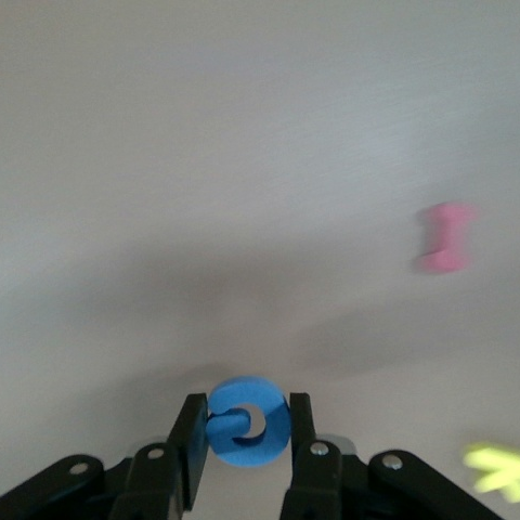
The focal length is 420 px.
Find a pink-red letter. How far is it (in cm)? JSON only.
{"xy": [445, 239], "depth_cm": 20.4}
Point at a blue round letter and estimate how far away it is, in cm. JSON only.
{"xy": [248, 420], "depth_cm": 15.3}
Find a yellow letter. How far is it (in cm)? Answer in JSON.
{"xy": [503, 471], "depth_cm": 20.8}
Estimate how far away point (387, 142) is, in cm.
20.0
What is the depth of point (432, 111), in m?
0.199
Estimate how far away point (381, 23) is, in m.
0.195
